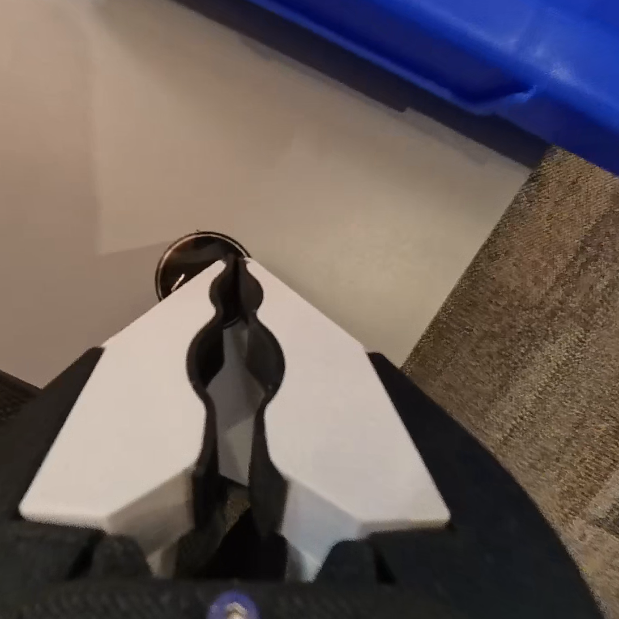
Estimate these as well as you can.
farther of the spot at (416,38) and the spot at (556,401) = The spot at (556,401)
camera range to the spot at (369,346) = 16.5 centimetres
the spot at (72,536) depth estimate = 5.8 centimetres
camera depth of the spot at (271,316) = 10.5 centimetres
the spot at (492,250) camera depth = 89.6 centimetres
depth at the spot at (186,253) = 14.5 centimetres
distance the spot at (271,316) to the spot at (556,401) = 103.2 centimetres
